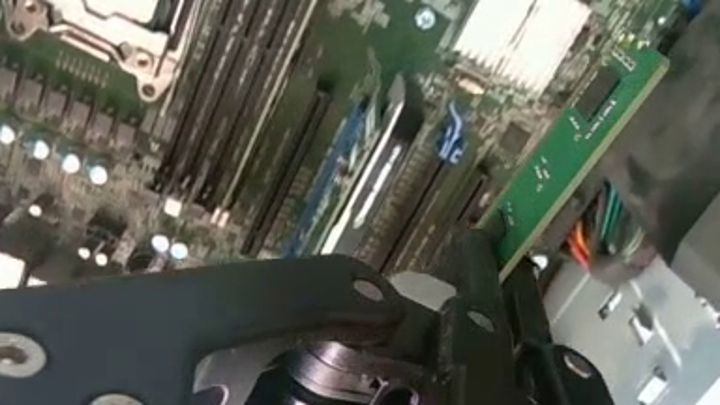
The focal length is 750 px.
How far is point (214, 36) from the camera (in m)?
0.309
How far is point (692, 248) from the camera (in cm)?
24.2
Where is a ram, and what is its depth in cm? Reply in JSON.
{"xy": [572, 154], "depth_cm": 15.4}
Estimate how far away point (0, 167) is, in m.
0.339
